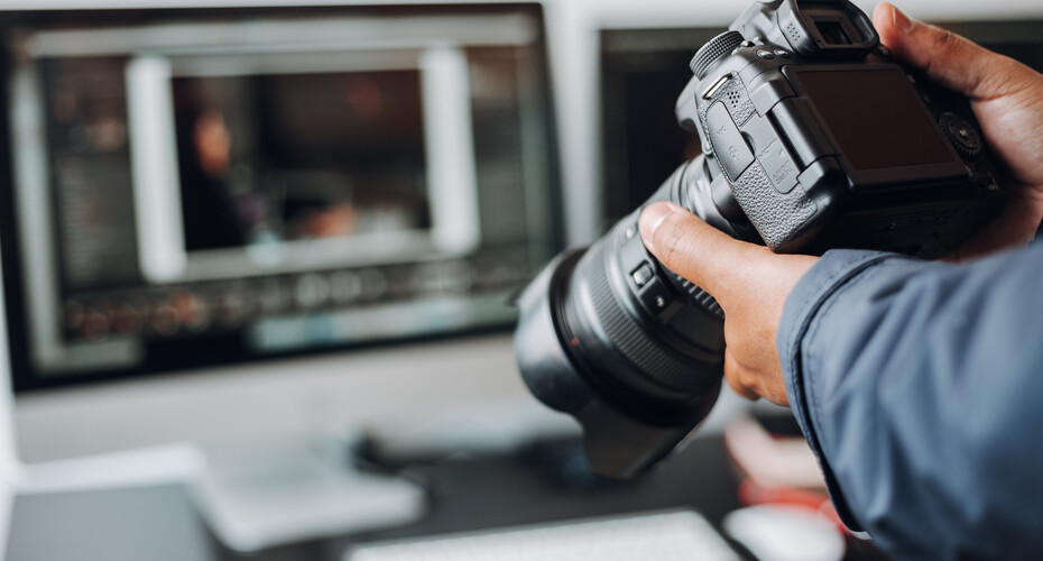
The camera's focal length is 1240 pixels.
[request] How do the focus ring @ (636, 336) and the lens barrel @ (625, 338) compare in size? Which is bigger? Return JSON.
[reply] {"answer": "lens barrel"}
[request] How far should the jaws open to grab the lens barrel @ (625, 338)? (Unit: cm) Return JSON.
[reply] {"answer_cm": 10.0}
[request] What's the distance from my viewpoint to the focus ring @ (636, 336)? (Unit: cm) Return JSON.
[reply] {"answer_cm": 58.7}
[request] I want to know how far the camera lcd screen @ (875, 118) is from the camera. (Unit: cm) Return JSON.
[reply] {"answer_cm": 49.4}
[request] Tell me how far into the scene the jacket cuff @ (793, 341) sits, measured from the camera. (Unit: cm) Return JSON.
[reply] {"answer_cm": 47.0}
